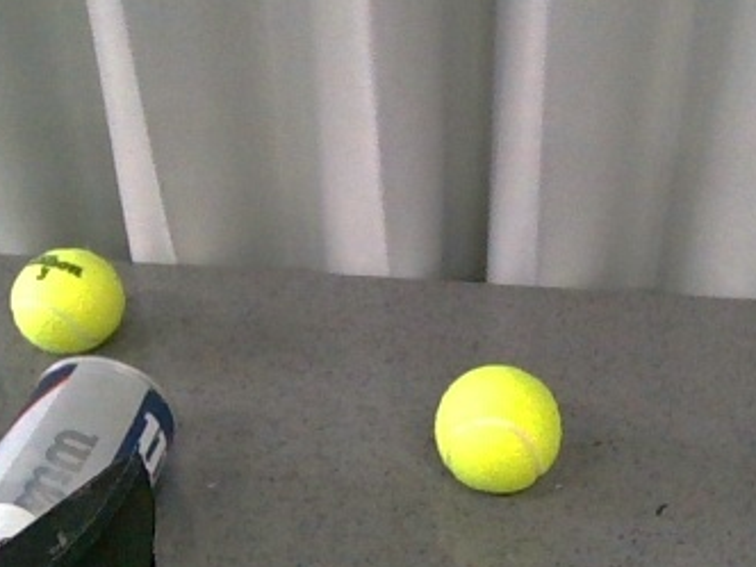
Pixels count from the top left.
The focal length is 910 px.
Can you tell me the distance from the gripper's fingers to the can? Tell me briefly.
Looks like 38.8 cm.
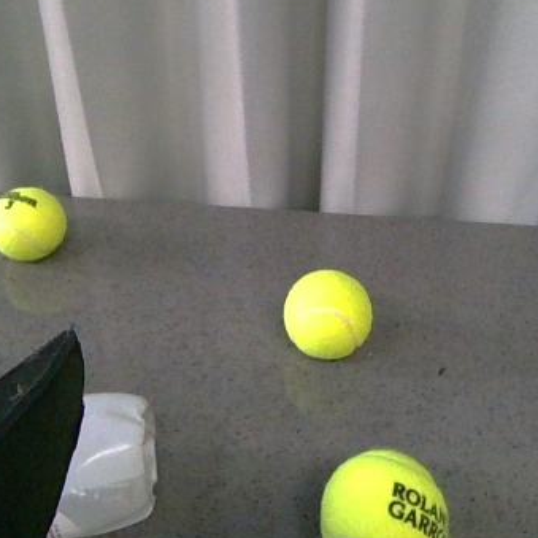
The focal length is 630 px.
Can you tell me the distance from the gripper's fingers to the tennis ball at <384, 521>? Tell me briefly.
Looks like 24.4 cm.
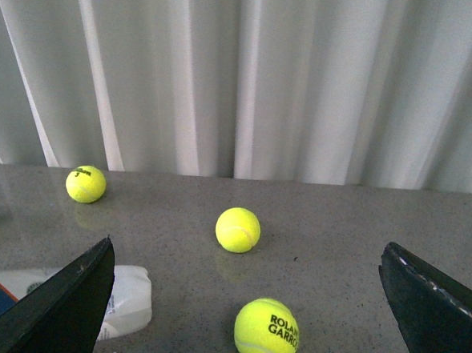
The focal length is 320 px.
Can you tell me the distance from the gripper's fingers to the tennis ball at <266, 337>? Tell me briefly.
Looks like 24.4 cm.
